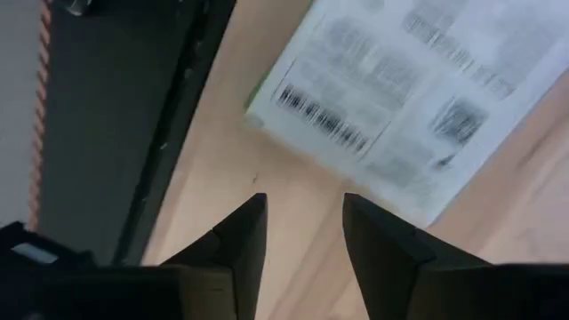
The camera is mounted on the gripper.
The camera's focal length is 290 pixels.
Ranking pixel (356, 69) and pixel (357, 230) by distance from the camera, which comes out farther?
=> Pixel (356, 69)
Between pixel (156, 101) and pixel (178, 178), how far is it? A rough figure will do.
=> Approx. 35 mm
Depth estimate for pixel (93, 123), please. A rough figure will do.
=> Approx. 129 mm
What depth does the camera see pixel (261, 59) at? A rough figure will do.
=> Approx. 115 mm
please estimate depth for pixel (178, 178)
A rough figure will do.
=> Approx. 131 mm
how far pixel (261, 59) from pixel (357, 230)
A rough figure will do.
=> Approx. 74 mm
